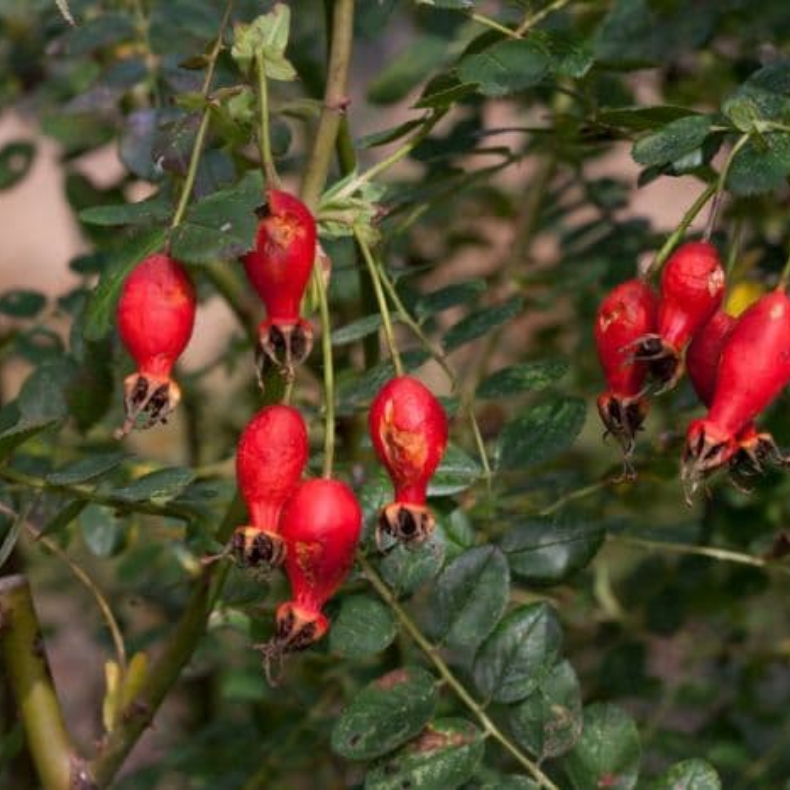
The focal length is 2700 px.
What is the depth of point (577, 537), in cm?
49.4
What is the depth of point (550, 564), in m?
0.49
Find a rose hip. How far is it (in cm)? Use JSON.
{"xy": [154, 337], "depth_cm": 44.6}
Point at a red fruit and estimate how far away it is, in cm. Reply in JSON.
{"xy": [746, 384], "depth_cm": 43.8}
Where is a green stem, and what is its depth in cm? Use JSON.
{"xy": [381, 303], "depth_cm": 45.7}
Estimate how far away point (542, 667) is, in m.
0.47
